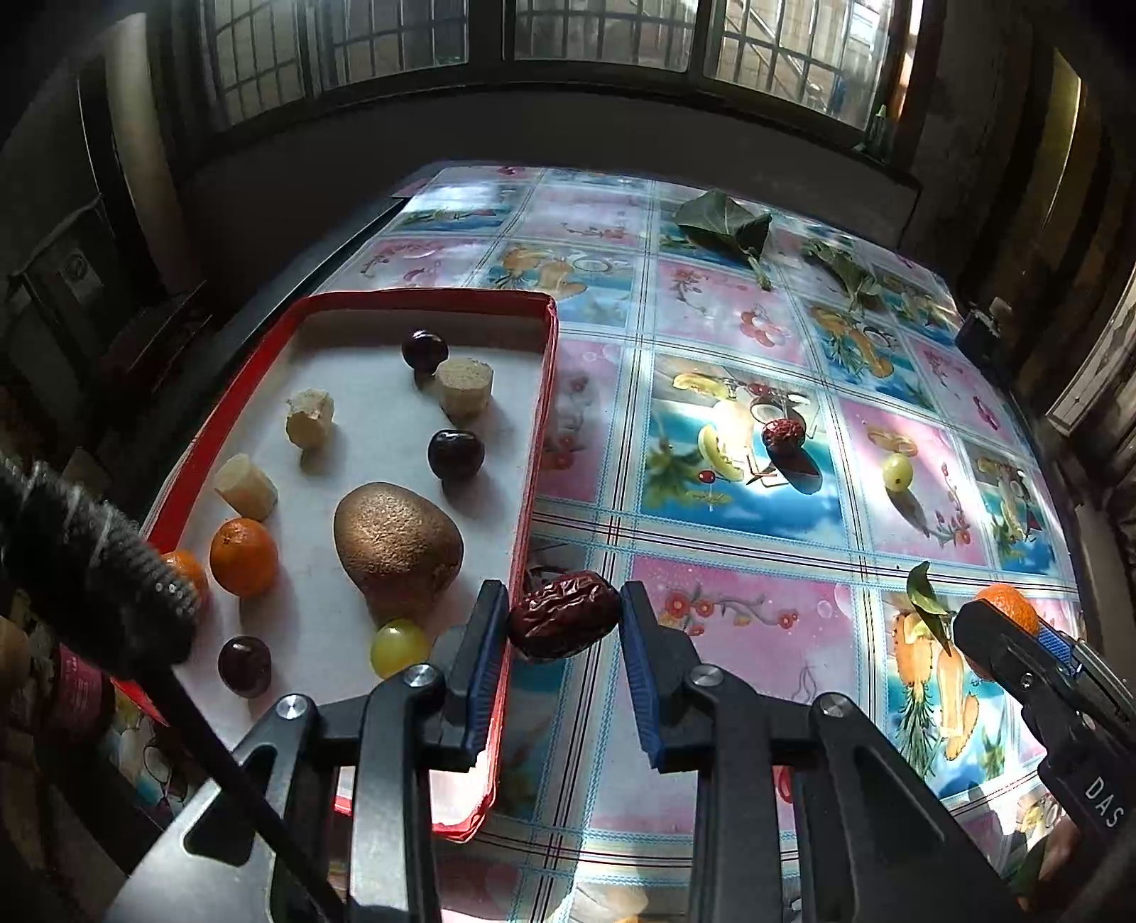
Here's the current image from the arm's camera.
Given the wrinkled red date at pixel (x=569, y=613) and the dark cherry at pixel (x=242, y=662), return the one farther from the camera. The dark cherry.
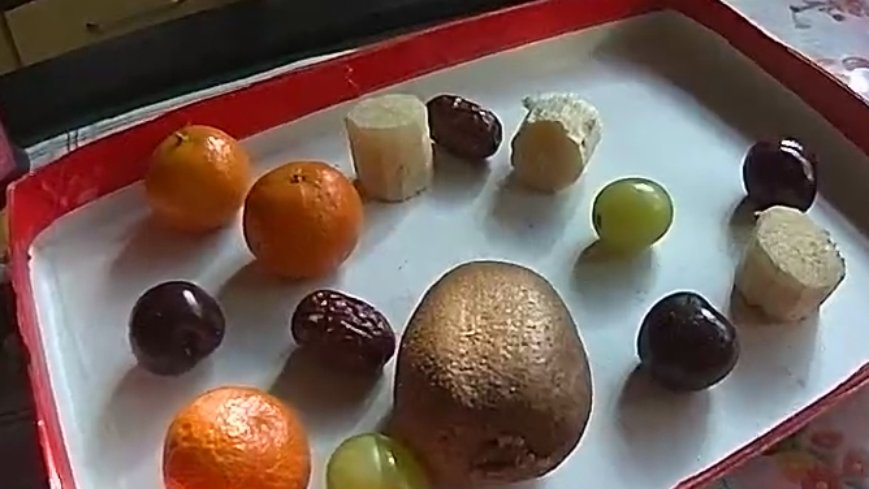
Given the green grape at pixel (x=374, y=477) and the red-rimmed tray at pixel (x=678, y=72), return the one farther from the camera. The red-rimmed tray.
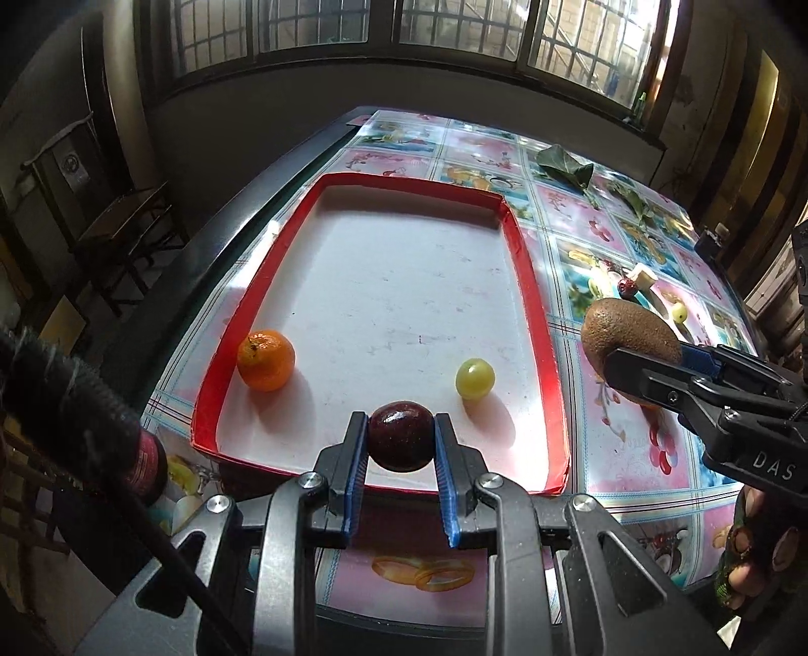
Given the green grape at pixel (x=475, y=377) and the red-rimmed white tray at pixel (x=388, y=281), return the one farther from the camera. The red-rimmed white tray.
